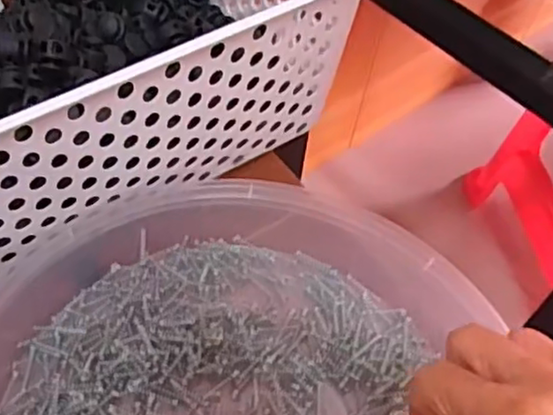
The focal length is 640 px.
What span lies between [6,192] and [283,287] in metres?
0.14

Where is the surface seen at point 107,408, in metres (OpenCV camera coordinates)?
(-0.074, 0.087, 0.267)

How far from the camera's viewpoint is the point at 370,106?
1.07 meters

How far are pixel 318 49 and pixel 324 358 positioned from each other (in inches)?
6.02

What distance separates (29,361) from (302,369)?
0.12 metres

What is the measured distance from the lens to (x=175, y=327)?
294 mm

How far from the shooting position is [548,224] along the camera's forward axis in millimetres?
895

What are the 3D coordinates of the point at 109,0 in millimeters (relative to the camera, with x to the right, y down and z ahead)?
(-112, -137, 424)

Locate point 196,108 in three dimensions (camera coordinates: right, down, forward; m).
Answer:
(-0.039, -0.046, 0.300)

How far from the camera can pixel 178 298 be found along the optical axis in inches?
12.14

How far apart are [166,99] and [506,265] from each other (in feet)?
2.76

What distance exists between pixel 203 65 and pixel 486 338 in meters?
0.16

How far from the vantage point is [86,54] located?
0.35 meters

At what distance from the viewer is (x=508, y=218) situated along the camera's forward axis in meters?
1.03

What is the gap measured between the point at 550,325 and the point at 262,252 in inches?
12.73

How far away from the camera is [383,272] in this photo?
13.44 inches

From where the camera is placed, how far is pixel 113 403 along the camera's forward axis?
27.3 cm

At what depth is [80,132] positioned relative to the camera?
26.1 cm
